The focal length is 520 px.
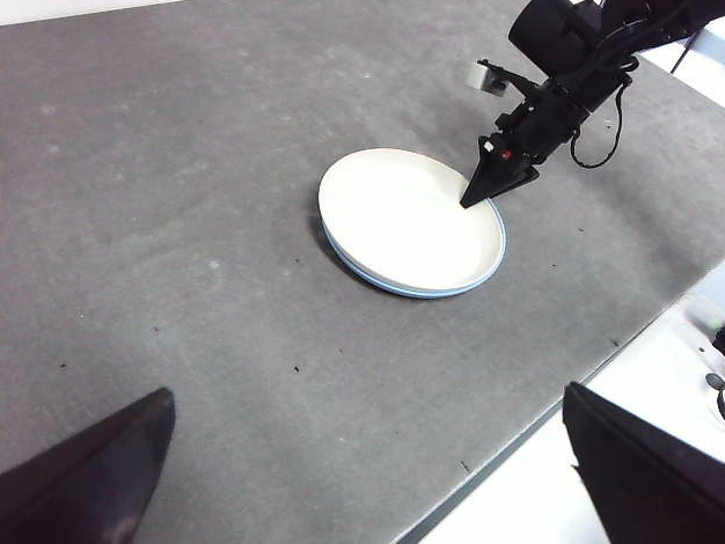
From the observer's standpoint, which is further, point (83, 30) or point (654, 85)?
point (654, 85)

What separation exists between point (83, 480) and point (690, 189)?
2.710 ft

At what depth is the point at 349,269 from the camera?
53.0 cm

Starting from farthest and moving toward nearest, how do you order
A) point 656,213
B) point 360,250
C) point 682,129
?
point 682,129 → point 656,213 → point 360,250

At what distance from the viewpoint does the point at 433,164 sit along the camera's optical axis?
2.027 ft

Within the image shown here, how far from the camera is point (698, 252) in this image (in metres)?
0.643

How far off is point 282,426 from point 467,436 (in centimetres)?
15.2

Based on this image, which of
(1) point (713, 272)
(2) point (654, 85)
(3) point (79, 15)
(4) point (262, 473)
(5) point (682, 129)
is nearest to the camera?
(4) point (262, 473)

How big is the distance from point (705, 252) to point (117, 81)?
75.5cm

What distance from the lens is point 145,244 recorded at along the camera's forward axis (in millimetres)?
505

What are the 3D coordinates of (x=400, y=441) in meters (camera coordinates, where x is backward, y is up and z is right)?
(-0.423, -0.137, 0.030)

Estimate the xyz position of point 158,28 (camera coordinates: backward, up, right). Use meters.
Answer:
(-0.749, 0.343, -0.287)

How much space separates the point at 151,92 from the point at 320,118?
0.684ft

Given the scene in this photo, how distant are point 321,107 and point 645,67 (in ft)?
2.097

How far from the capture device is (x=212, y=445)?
397mm

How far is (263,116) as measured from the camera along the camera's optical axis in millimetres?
666

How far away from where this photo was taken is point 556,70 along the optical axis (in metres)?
0.486

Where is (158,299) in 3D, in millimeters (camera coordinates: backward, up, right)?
(-470, -24, -181)

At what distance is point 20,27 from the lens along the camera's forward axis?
2.276ft

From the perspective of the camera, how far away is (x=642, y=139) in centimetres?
78.9

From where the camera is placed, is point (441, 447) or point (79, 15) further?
point (79, 15)

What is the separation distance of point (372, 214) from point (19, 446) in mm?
367

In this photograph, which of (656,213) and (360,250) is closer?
(360,250)
